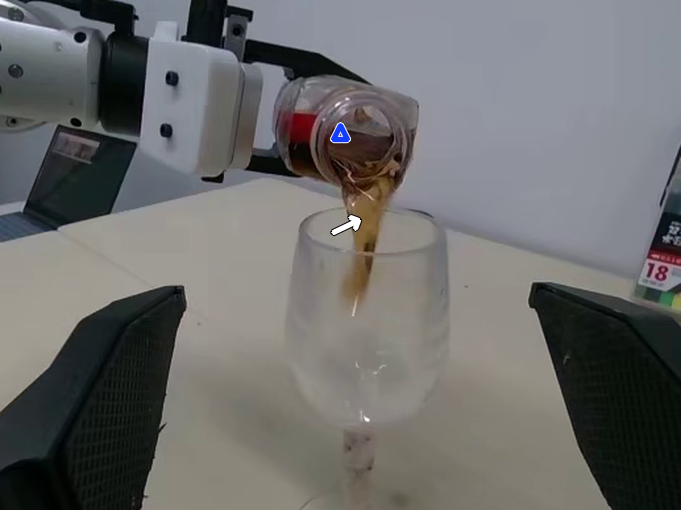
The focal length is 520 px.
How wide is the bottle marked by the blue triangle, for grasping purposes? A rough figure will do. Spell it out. four centimetres
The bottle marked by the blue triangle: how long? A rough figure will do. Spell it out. six centimetres
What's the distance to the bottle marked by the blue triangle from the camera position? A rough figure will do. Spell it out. twenty-one centimetres
